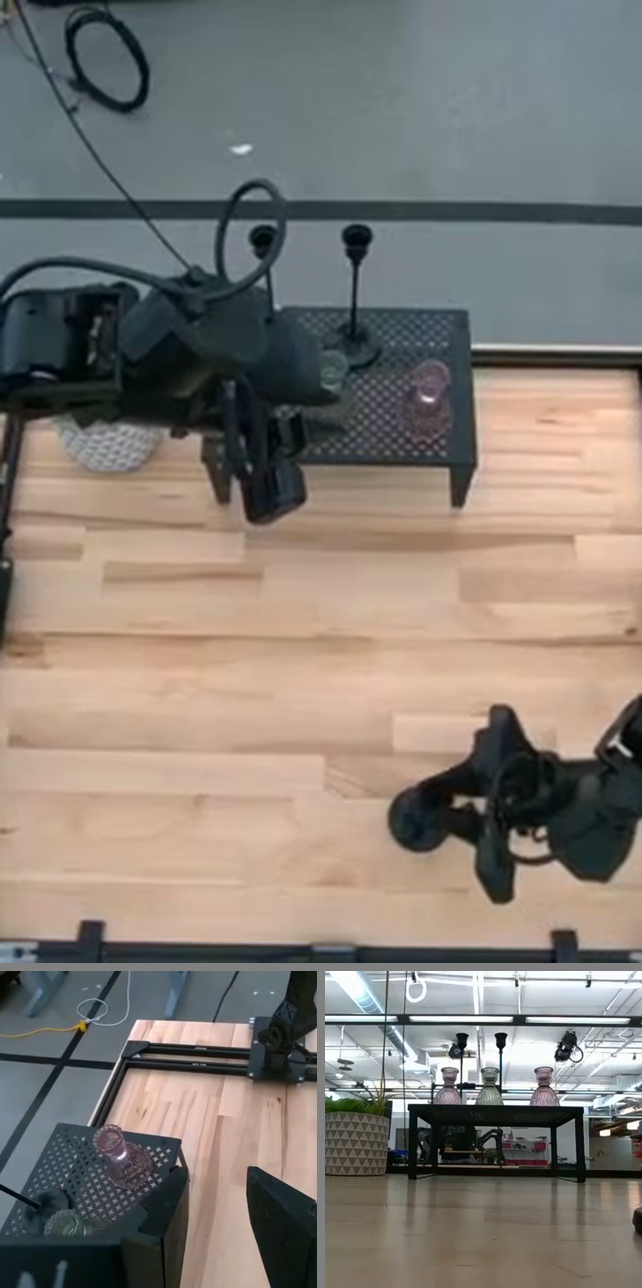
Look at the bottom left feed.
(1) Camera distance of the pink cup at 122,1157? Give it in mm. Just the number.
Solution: 365
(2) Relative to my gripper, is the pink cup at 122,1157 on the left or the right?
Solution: left
